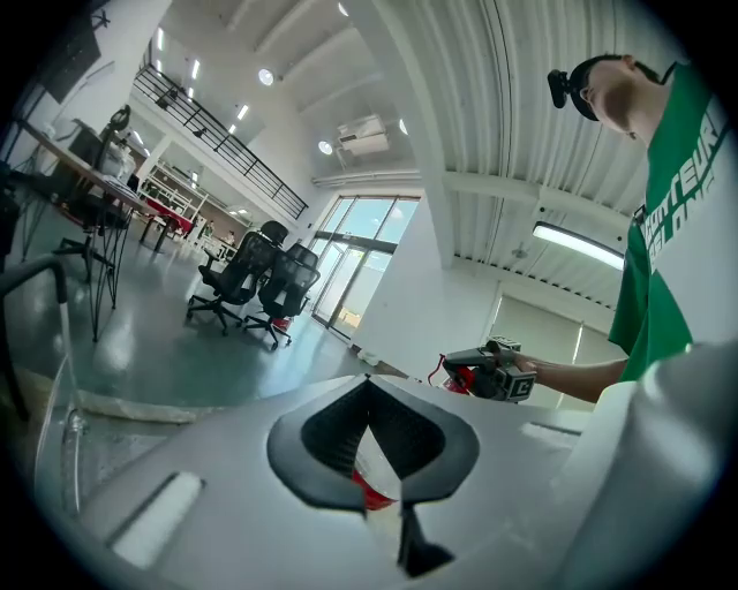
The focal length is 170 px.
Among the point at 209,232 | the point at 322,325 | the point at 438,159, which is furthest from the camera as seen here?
the point at 209,232

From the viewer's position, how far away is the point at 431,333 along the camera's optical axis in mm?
3036

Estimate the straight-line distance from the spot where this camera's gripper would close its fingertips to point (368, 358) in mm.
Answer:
3357

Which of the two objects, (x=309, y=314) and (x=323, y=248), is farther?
(x=323, y=248)

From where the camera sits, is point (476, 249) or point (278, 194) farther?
point (278, 194)

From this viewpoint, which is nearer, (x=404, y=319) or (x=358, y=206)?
(x=404, y=319)

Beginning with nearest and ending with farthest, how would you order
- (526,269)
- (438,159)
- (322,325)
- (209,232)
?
(438,159), (526,269), (322,325), (209,232)

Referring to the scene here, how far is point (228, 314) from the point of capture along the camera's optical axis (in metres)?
1.600

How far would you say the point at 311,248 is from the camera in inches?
237.65

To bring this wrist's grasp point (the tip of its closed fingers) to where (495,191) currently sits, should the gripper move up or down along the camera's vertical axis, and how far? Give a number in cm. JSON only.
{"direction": "up", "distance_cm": 104.1}

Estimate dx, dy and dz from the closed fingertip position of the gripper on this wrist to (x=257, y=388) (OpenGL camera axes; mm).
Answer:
(-755, -614, -889)

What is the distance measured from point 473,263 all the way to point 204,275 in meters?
3.961

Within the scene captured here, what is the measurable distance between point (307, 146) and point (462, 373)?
7889 millimetres

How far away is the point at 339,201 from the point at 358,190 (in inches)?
41.48

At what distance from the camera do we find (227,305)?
187.5 cm

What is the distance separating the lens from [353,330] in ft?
13.641

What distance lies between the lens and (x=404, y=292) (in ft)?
11.671

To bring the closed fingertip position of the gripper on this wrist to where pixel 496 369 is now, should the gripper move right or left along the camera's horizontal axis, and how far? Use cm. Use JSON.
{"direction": "right", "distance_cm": 24.5}

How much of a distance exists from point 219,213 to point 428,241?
746.6cm

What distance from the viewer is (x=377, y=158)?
495.9 centimetres

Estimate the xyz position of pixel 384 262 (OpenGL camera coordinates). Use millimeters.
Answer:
(464, 772, -4413)

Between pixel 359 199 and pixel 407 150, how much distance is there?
232.7cm

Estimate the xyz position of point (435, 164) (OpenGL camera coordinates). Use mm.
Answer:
(669, 1247, -1410)

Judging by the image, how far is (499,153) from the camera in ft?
3.625

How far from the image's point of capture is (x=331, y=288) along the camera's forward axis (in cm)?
498.2

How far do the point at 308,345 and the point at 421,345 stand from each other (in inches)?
77.38

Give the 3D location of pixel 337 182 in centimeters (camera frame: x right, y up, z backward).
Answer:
(-108.5, 410.4, -586.2)
